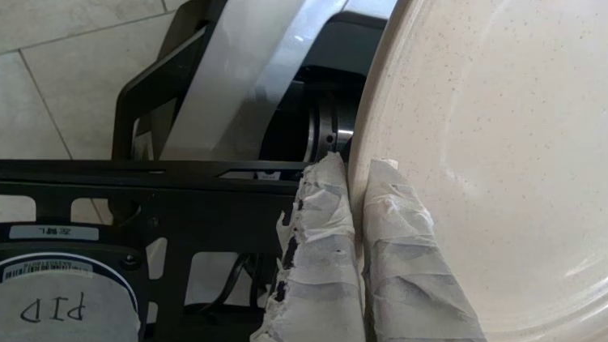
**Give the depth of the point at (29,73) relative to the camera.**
Somewhere near 0.671 m.

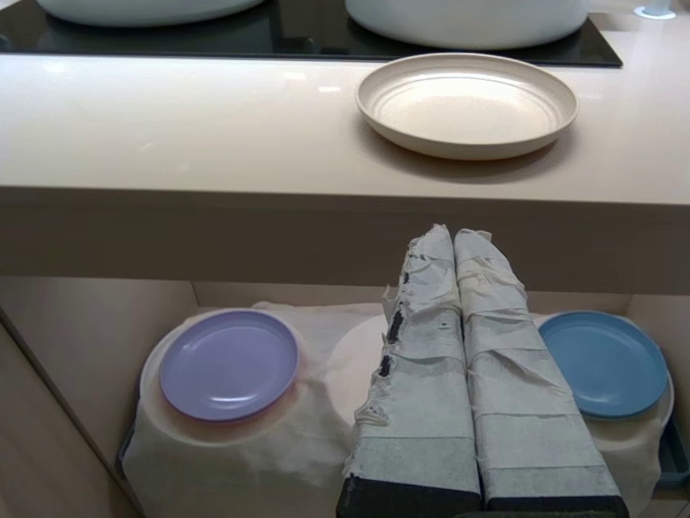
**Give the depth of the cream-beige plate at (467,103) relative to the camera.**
Somewhere near 0.528 m.

